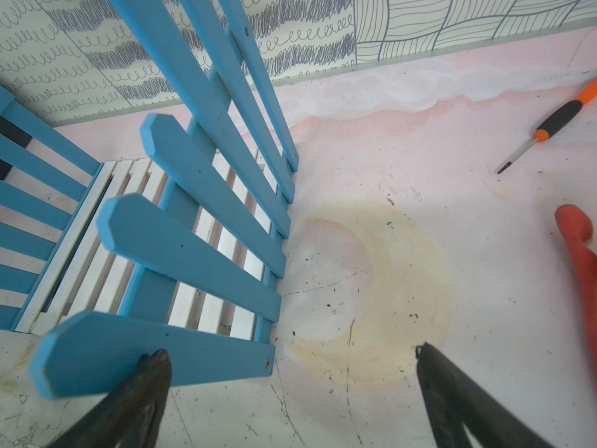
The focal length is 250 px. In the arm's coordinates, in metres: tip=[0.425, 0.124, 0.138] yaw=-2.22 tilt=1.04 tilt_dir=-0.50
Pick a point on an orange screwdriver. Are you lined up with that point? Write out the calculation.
Orange screwdriver: pixel (555, 119)
Where the gripper would land if lowered straight down: (330, 375)
Offset right in the image ≈ 0.215 m
Offset up in the image ≈ 0.178 m
Image right, in the arm's axes = (cos(yaw), sin(yaw)) = (cos(-2.22), sin(-2.22)) = (-0.605, -0.797)
Image up, in the arm's axes = (-sin(yaw), cos(yaw)) = (0.797, -0.605)
Move = offset right · image right + offset up · image up = 0.215 · (-0.605, -0.797) + 0.178 · (0.797, -0.605) = (0.012, -0.279) m
Target = tip + move = (0.425, 0.124) + (0.012, -0.279) = (0.437, -0.155) m
Distance to move = √(0.012² + (-0.279)²) = 0.279 m
Lined up (within 0.02 m)? 0.279 ≥ 0.02, so no
